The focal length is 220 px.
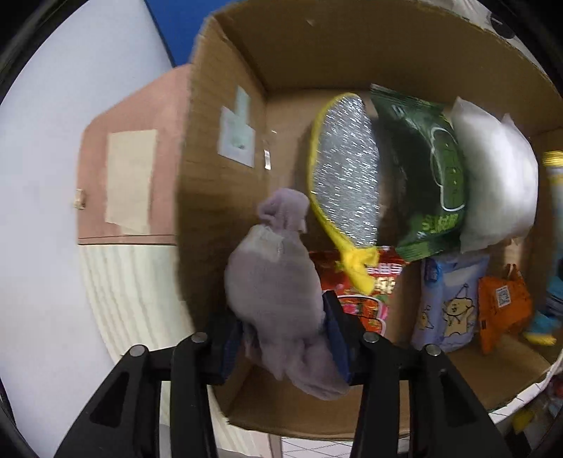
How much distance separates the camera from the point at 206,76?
8.6 cm

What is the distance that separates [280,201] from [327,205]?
0.109 ft

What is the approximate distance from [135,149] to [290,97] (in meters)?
0.20

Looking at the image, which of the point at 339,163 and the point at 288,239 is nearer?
the point at 288,239

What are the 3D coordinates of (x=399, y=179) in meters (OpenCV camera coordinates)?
(0.078, -0.040, 0.126)

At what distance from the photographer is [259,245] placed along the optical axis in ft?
0.28

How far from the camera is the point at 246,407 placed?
115 mm

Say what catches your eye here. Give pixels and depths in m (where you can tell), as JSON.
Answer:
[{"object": "red packet", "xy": [375, 306], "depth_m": 0.134}, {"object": "pale blue tissue pack", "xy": [450, 303], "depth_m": 0.134}, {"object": "white pillow pack", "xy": [496, 176]}, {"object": "silver-and-yellow bag", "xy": [347, 176], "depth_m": 0.119}, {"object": "orange packet", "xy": [503, 299]}, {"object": "green packet", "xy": [429, 169], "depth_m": 0.103}]

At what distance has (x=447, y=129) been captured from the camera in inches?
3.87

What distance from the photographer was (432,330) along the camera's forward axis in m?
0.13

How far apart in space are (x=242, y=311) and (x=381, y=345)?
5.7 cm

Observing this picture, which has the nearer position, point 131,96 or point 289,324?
point 289,324

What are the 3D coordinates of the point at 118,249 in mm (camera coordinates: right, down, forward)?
(-232, 15, 238)

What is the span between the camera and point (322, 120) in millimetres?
119

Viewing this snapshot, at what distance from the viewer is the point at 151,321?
0.25 m

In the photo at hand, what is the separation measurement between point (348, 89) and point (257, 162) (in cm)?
10.2

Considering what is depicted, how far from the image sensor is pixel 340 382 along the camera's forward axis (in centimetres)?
7.7

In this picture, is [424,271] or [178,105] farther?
[178,105]
